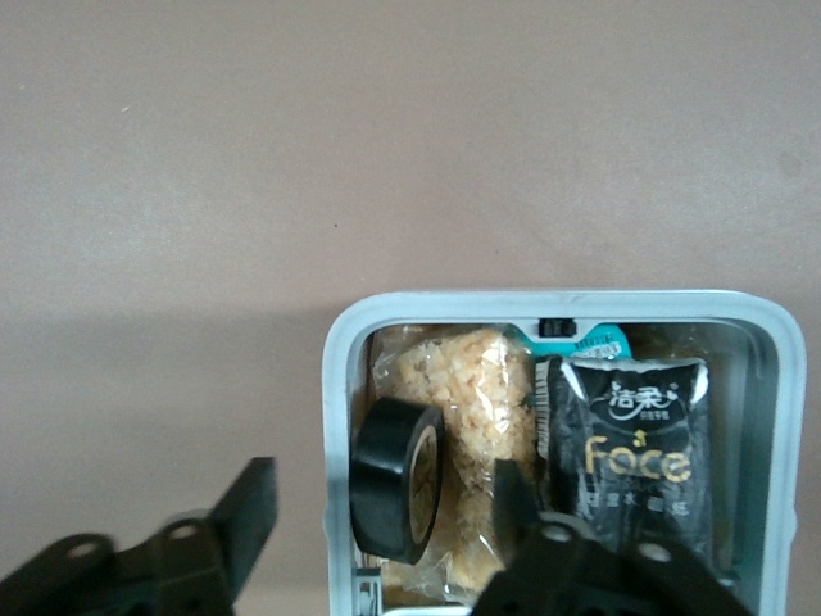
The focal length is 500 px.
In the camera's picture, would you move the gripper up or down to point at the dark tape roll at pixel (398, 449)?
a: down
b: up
b
